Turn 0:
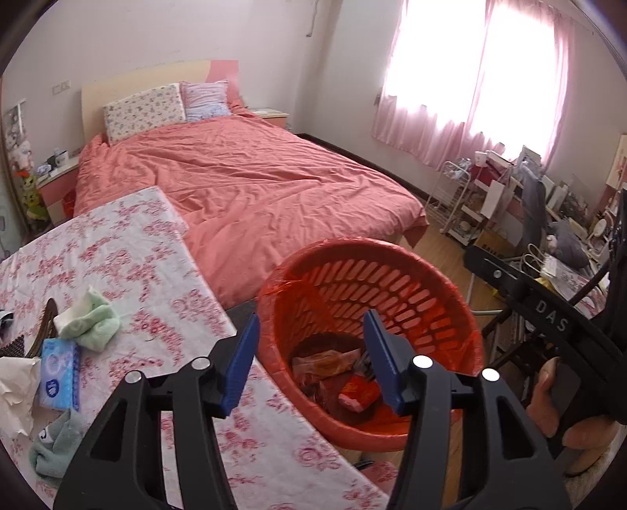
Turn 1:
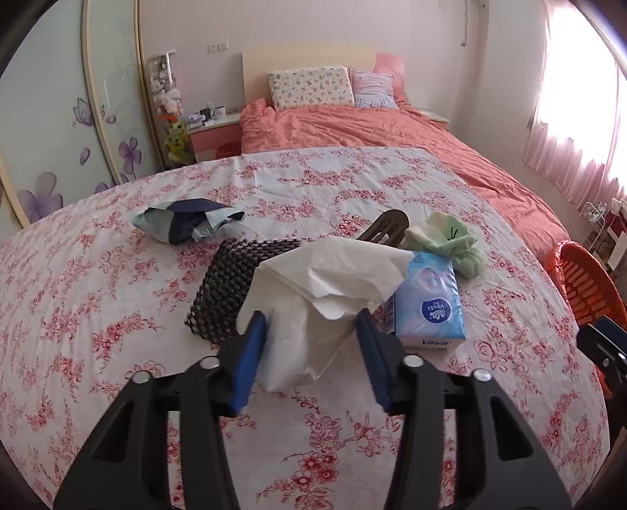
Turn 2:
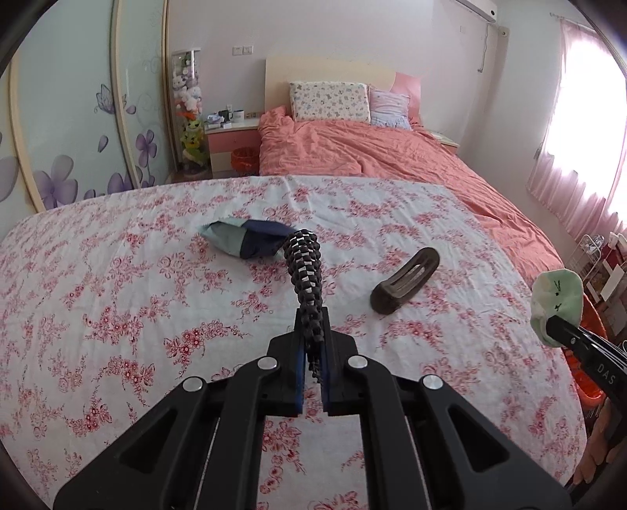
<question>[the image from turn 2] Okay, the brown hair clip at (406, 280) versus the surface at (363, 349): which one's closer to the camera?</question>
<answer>Should be the surface at (363, 349).</answer>
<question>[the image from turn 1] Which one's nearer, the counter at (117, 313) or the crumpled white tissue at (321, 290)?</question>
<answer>the crumpled white tissue</answer>
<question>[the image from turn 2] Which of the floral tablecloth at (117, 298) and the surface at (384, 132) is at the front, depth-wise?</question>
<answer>The floral tablecloth at (117, 298).</answer>
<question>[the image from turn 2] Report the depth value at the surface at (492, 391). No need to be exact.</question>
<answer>0.15 m from the camera.</answer>
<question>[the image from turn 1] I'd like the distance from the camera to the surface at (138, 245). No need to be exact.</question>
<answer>About 0.21 m.</answer>
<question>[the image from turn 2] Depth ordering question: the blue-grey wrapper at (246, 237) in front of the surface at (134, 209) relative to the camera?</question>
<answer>yes</answer>
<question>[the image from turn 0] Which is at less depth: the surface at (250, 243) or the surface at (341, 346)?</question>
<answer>The closer one is the surface at (341, 346).</answer>
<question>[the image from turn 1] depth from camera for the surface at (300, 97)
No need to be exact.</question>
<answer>Close to 1.60 m.</answer>
